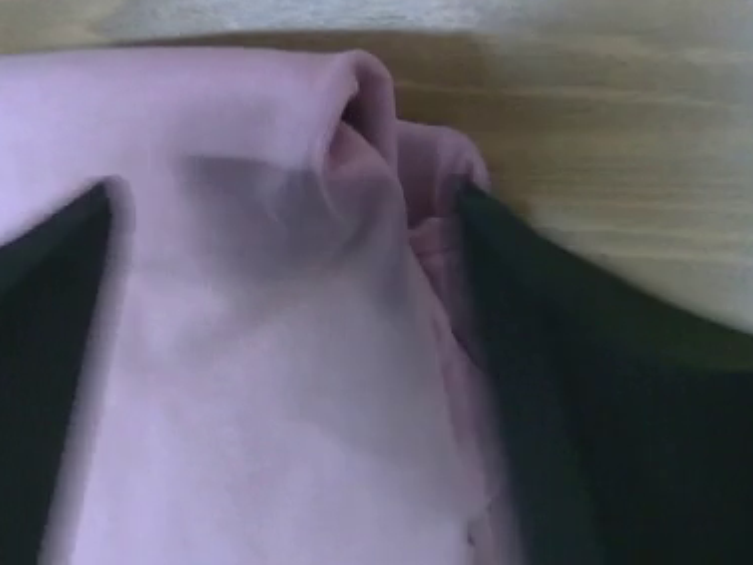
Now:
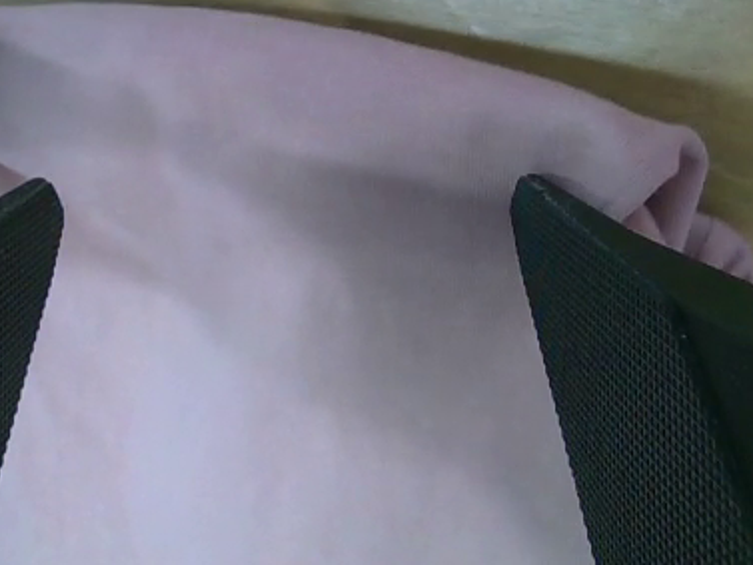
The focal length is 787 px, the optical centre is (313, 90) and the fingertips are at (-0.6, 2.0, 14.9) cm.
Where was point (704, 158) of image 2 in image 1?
[385, 73]
